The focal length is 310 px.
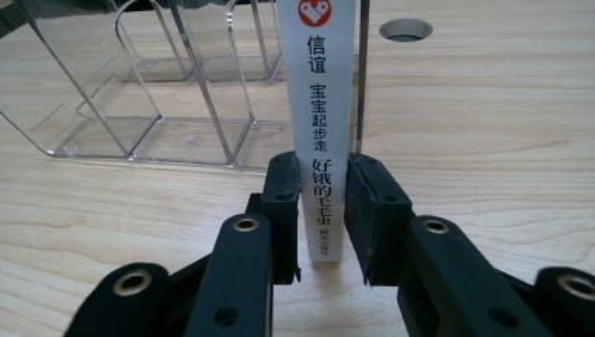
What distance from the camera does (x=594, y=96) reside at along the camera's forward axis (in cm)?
20.7

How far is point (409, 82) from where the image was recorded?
0.796ft

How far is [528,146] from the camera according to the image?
0.186 meters

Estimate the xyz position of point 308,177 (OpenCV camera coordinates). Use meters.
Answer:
(0.004, 0.003, 0.099)

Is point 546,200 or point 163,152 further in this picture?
point 163,152

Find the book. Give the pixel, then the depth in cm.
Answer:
(323, 132), 8.8 cm

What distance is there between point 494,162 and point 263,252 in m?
0.173

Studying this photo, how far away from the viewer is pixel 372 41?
0.293 metres

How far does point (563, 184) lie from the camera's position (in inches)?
6.52

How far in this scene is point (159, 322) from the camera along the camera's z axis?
0.054 m

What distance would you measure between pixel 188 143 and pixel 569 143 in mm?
248

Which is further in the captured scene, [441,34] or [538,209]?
[441,34]

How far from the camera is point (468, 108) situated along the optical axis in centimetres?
21.4

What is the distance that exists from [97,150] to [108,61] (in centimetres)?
7.6

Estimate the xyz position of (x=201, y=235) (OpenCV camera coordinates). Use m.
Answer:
(-0.055, 0.038, 0.174)

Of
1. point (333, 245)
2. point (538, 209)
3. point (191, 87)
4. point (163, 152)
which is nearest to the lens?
point (333, 245)

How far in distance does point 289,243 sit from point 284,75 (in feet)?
0.714

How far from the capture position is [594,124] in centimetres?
19.1
